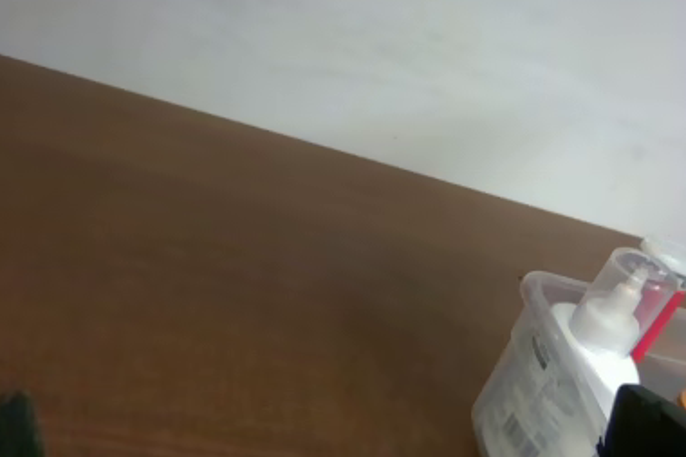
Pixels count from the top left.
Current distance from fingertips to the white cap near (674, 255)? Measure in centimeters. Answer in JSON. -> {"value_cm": 26.5}
